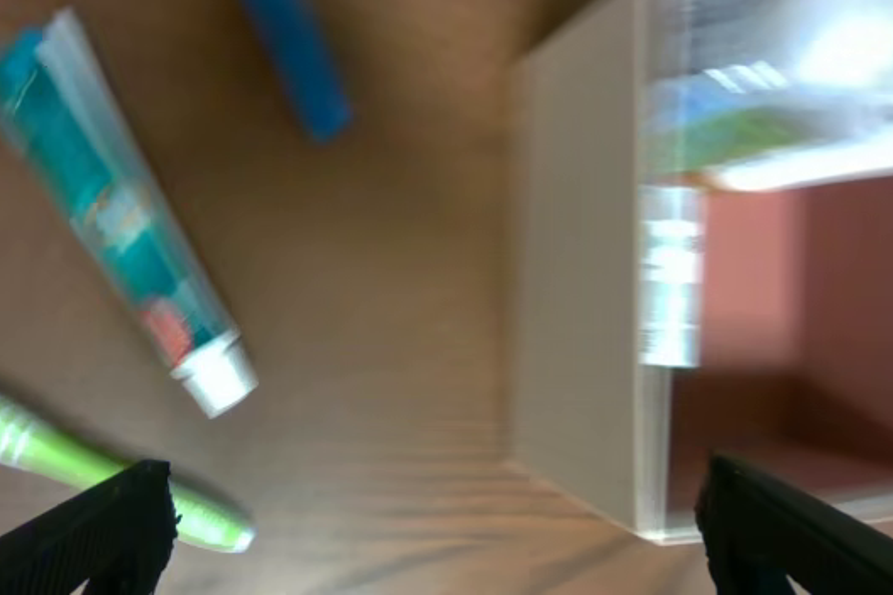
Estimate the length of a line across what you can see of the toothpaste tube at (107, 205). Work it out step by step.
True size ~ 15.0 cm
Edges: (16, 39), (222, 412)
Size in pixels = sqrt((222 - 16)**2 + (412 - 39)**2) = 426 px
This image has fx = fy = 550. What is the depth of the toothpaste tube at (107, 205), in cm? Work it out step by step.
Depth = focal length * true size / size in pixels = 550 * 15.0 / 426 = 19.4 cm
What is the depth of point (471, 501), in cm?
25.2
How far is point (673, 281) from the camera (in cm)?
25.8
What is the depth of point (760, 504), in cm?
7.2
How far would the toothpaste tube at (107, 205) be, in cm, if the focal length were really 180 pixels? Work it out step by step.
Depth = focal length * true size / size in pixels = 180 * 15.0 / 426 = 6.3 cm
